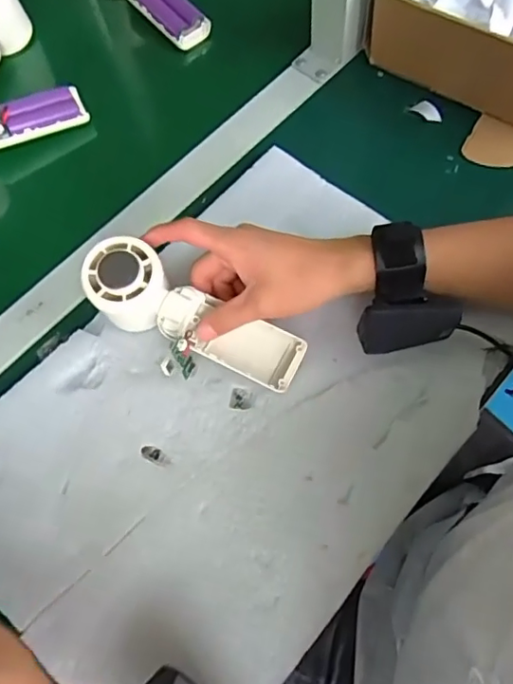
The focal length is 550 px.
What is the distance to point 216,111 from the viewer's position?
35.33 inches

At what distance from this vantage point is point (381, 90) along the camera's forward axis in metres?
0.541

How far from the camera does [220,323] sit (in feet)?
1.305

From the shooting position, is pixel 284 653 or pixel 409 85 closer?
pixel 284 653

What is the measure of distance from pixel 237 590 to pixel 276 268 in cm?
21.6

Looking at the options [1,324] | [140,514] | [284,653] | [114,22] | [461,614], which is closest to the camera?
[461,614]

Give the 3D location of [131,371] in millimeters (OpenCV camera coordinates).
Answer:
(-95, 25, 423)

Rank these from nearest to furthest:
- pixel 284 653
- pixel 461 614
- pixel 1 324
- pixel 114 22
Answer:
pixel 461 614
pixel 284 653
pixel 1 324
pixel 114 22

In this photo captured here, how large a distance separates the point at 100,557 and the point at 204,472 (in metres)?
0.088

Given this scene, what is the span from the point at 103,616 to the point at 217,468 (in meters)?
0.120

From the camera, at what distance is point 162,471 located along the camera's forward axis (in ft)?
1.277

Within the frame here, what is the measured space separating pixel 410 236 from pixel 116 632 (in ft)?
1.065

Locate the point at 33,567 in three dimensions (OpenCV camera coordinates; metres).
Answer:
(-0.149, 0.153, 0.365)

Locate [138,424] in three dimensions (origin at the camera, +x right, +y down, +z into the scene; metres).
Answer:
(-0.086, 0.063, 0.406)

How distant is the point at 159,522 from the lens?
373 mm

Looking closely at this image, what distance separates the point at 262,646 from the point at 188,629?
49 mm

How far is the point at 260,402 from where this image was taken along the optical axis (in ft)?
1.340

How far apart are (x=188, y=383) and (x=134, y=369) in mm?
45

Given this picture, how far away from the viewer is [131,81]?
864 millimetres

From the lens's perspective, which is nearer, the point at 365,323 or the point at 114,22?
the point at 365,323

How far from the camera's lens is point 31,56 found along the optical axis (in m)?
0.604

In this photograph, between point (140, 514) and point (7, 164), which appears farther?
point (7, 164)

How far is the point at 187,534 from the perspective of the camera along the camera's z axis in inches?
14.47
